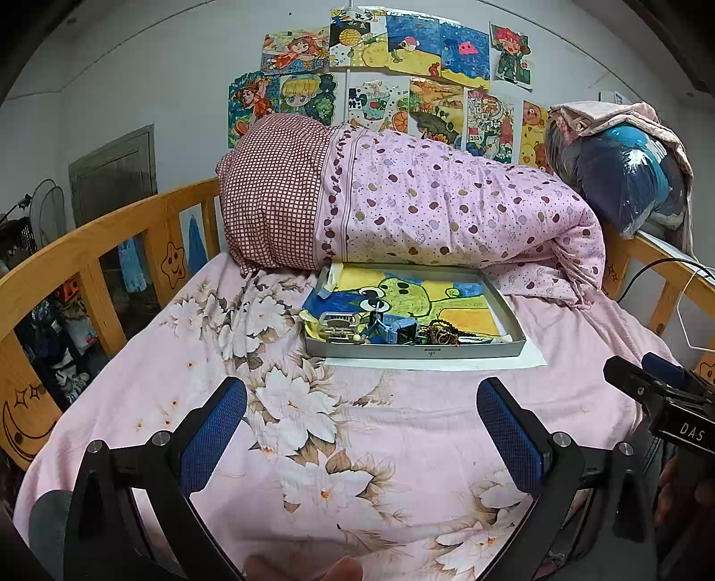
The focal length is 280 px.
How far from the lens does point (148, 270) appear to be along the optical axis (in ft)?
1.370

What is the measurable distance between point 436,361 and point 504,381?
10.7 cm

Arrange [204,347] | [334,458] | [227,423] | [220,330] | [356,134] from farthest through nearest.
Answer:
[356,134] > [220,330] > [204,347] > [334,458] > [227,423]

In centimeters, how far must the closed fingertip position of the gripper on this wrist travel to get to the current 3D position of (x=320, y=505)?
16.5

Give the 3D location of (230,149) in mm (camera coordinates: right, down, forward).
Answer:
(-577, -687, 1003)

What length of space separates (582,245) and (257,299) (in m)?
0.699

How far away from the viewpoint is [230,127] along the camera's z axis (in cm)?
94.8

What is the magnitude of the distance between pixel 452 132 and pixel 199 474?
1.321 metres

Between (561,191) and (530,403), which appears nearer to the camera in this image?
(530,403)

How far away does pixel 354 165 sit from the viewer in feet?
1.712

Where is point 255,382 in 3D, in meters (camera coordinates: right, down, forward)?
(-0.131, 0.103, 0.321)

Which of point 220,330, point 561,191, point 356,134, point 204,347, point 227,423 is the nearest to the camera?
point 227,423

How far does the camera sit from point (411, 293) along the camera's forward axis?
534mm

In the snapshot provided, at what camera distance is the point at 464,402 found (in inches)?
12.33

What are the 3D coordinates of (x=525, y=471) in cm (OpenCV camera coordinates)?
(5.1, 5.2, 6.1)

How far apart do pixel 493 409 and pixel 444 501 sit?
18.7cm

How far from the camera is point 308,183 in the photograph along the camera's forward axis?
50.5 cm

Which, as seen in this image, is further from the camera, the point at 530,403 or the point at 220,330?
the point at 220,330

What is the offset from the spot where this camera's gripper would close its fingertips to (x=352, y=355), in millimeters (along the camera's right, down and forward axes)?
(-8, 40, 251)

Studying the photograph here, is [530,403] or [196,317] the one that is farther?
[196,317]

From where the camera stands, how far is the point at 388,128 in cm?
99.8

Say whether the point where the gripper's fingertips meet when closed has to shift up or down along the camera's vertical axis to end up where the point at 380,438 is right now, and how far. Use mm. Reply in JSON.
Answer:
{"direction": "down", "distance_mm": 111}

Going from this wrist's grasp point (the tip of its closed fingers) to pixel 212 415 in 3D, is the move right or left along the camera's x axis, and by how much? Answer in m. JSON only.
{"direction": "left", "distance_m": 0.049}

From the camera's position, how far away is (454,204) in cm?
49.5

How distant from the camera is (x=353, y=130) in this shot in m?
0.605

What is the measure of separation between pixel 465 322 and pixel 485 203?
0.242 meters

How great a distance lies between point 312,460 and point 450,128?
1.276 m
